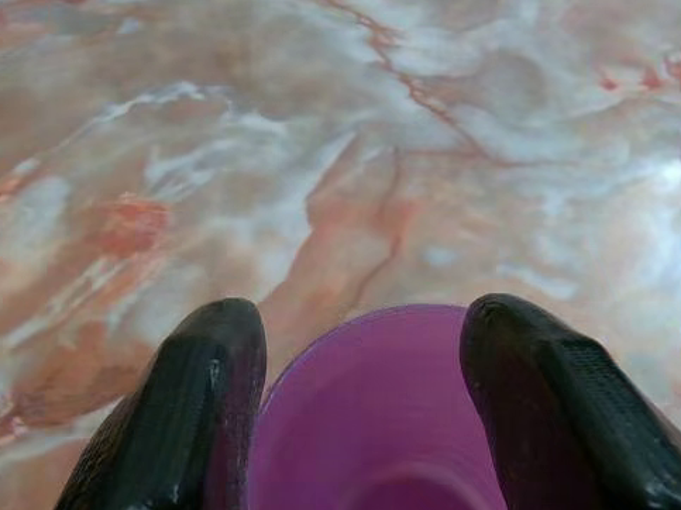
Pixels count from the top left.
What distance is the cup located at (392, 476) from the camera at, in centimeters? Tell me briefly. The distance between the lens and the cup located at (392, 476) is 17.4 centimeters.
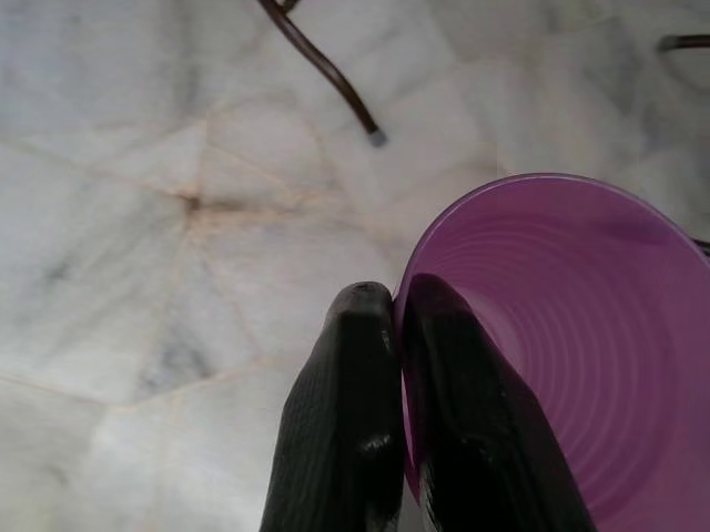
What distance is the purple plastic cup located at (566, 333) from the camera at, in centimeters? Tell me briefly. The distance between the lens and the purple plastic cup located at (566, 333) is 13.9 centimeters.
